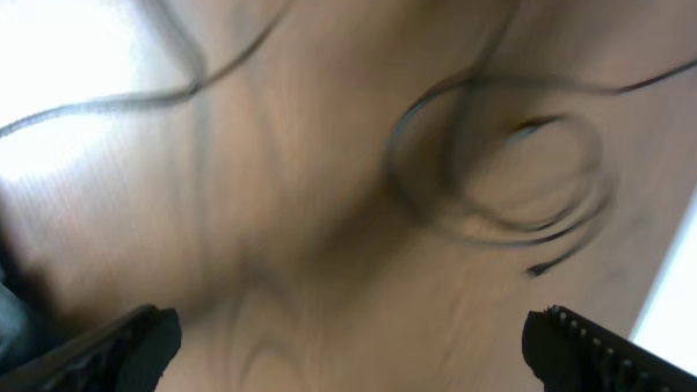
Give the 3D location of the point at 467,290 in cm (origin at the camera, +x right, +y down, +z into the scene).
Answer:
(14.2, 11.3, 44.7)

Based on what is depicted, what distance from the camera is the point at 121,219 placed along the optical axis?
292 mm

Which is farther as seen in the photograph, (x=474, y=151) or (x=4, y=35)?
(x=474, y=151)

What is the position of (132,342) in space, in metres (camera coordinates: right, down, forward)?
(-0.048, 0.033, 0.084)

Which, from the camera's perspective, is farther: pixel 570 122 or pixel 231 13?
pixel 570 122

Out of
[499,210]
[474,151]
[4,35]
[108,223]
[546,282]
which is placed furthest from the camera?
[546,282]

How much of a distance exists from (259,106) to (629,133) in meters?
0.401

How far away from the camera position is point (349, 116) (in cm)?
30.9

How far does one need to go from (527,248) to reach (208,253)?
1.164 feet

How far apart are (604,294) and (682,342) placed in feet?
0.382

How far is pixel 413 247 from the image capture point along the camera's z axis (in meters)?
0.391

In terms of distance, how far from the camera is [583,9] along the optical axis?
32.8 cm

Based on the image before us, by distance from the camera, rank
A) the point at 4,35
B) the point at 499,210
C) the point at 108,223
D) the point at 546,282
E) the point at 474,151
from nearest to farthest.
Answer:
the point at 4,35, the point at 108,223, the point at 474,151, the point at 499,210, the point at 546,282

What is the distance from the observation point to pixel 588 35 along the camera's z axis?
1.117ft

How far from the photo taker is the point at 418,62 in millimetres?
305

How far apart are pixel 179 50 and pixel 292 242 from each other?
7.10 inches

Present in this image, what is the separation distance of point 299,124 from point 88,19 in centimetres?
14.9

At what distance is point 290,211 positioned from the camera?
332mm

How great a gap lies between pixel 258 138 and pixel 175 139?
2.33 inches

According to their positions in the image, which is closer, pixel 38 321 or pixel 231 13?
pixel 231 13

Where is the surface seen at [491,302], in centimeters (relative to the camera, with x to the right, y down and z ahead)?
(17.9, 13.3, 47.0)

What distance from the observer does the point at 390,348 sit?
1.485ft

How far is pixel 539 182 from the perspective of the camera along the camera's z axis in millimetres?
404
